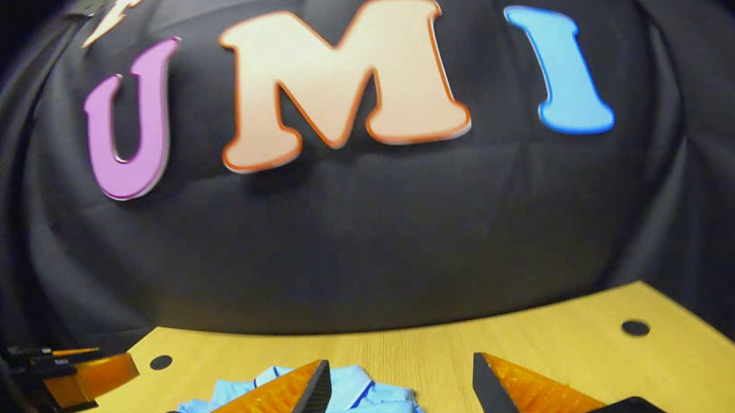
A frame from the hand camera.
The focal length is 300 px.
From the lens, the point at (x=388, y=271) is about 41.9 centimetres away.
The camera sees the point at (x=598, y=88) at a depth of 35.8 centimetres.
The z-distance from the camera to the point at (x=222, y=155) is 38.2 centimetres.
Of the pair the point at (x=525, y=396) and the point at (x=349, y=269), the one farther out is the point at (x=349, y=269).
The estimated depth of the point at (x=238, y=102) from the camera is 36.7 centimetres.
The estimated distance from the point at (x=349, y=269) to the point at (x=222, y=155) is 27.1 centimetres.
The estimated depth of the point at (x=578, y=101) from the camera is 36.7 centimetres.
